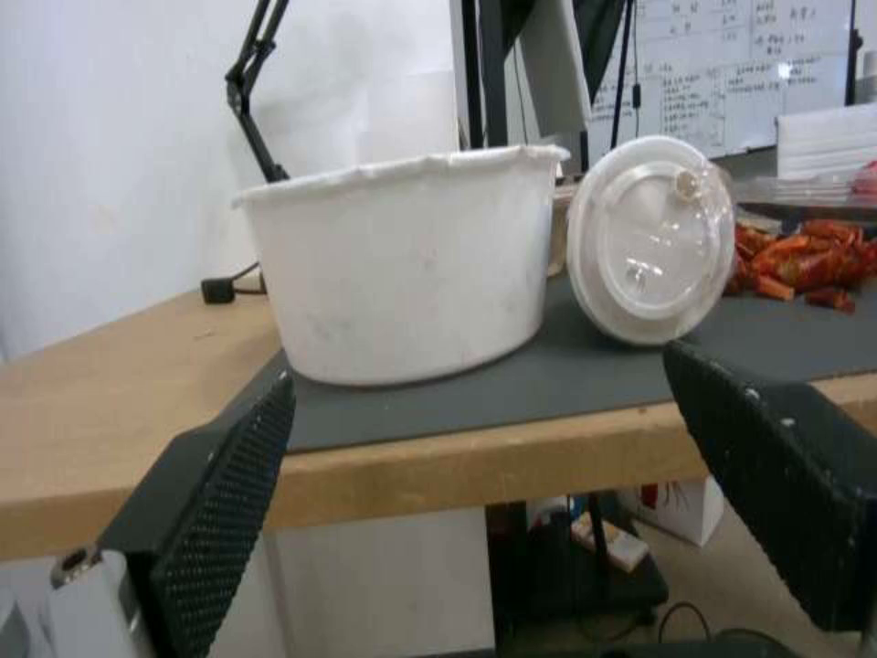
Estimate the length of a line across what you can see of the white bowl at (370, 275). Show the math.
True span ≈ 17.0 cm
Opposite edges: (268, 291), (548, 249)
Apparent span = √((548 - 268)² + (291 - 249)²) = 283 px
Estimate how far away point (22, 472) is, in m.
0.227
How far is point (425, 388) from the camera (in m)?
0.242
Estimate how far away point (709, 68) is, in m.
2.440
